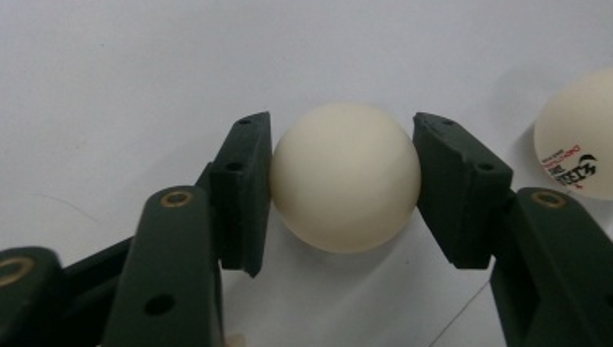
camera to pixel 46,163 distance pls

Around 112 millimeters.

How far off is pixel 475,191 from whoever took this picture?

Around 76 millimeters.

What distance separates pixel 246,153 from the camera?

Around 84 millimeters.

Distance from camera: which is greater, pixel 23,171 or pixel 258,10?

Pixel 258,10.

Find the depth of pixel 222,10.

Around 133 millimeters.

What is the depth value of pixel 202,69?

Around 125 millimeters.

